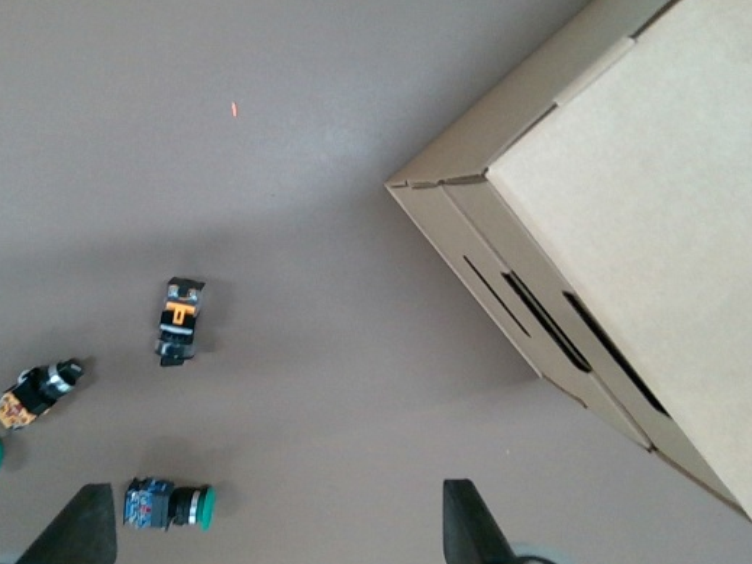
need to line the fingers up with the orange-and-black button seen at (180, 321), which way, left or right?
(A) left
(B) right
(A)
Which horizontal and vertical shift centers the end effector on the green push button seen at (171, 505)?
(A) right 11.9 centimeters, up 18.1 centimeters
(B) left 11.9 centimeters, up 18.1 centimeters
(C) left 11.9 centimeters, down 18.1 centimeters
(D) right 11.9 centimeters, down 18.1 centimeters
(C)
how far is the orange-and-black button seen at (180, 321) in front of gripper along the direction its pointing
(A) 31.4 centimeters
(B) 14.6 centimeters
(A)
